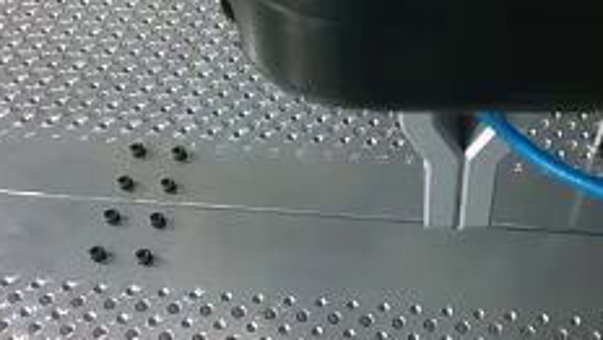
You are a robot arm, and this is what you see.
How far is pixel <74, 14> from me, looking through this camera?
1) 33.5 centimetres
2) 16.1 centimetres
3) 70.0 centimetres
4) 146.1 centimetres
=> 3)
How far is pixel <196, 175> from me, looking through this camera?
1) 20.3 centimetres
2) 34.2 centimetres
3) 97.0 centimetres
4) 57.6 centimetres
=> 4)
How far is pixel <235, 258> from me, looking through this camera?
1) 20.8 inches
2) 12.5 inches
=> 1)
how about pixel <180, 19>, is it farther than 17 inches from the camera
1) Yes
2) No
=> 1)
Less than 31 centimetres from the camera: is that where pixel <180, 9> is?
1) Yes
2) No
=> 2)
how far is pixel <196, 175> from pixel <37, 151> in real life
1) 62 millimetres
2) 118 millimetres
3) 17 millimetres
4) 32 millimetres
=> 2)
